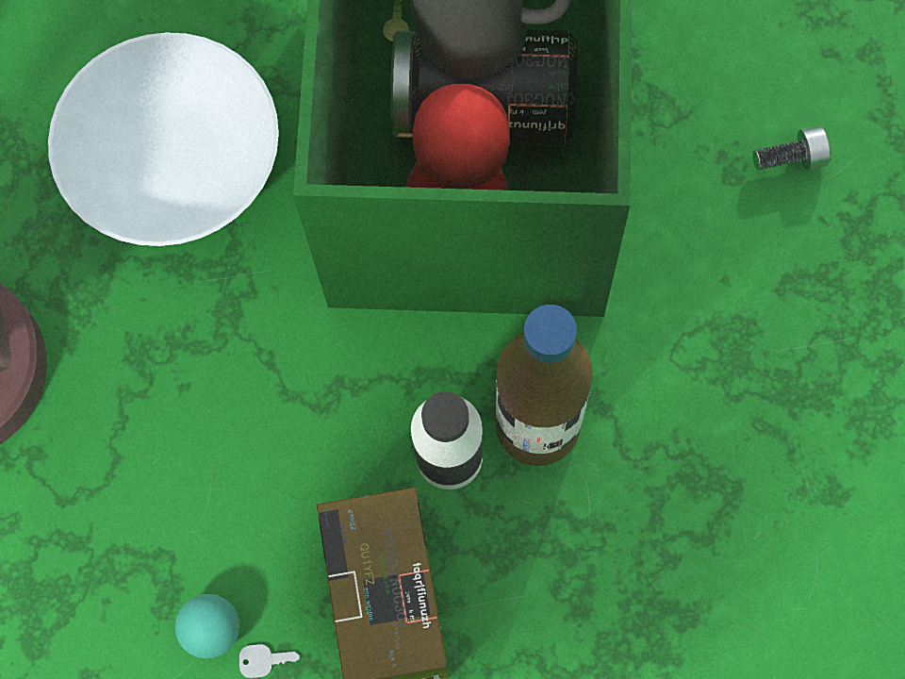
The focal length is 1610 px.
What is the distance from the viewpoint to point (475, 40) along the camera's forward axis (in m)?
1.076

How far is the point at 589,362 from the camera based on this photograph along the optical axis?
100.5cm

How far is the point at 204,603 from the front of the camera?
107.1 centimetres

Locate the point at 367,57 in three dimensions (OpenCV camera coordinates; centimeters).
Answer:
(-6.5, -21.4, 122.2)

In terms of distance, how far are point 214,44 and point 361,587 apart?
420 millimetres

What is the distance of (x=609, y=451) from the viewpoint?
44.64 inches

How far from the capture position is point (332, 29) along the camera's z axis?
1.070m

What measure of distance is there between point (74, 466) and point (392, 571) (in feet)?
0.843

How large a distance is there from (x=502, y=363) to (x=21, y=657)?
1.303 feet

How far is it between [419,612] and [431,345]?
21.3cm

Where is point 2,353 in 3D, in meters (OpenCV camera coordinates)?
(-0.295, 0.009, 1.056)

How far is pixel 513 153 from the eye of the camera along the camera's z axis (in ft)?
3.926

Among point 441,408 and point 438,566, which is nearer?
point 441,408

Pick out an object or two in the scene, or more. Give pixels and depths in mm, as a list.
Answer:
- key [262,660]: 1094 mm
- box [382,587]: 1035 mm

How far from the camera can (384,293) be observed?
3.712 ft

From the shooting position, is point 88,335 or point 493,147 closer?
point 493,147

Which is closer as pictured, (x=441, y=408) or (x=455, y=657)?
(x=441, y=408)

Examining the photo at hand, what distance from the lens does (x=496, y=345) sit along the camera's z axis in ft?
3.798
